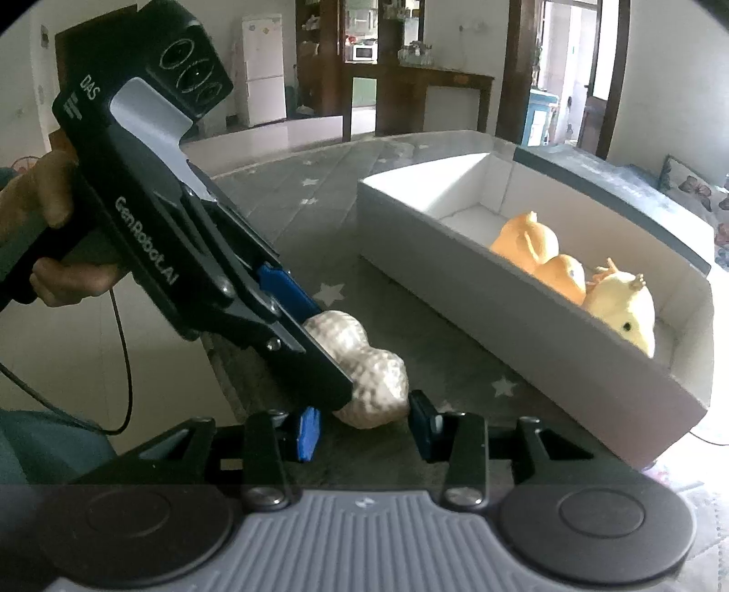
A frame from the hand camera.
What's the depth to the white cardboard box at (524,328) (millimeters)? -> 189 millimeters
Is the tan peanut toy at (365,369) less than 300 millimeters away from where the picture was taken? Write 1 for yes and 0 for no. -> 1
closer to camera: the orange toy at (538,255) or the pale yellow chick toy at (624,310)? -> the pale yellow chick toy
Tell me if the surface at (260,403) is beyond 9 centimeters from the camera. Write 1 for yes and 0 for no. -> 1
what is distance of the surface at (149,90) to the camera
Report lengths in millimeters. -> 96 millimeters
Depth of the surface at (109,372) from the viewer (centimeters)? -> 103.1 centimeters
